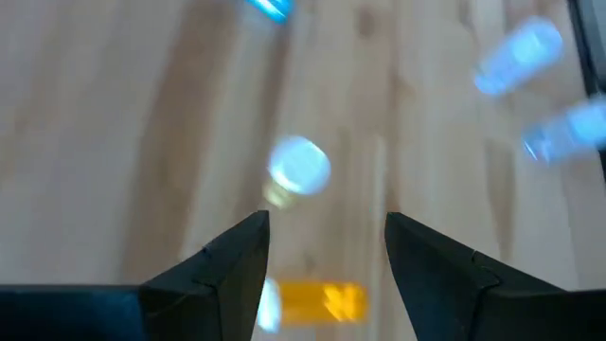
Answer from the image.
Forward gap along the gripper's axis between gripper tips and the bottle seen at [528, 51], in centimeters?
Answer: 16.3 cm
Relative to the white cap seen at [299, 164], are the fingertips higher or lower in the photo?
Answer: lower
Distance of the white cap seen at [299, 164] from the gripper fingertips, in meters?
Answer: 0.051 m
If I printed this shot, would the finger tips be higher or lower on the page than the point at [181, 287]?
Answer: higher
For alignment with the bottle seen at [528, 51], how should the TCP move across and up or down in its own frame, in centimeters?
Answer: 16.7 cm to the right and 6.4 cm up
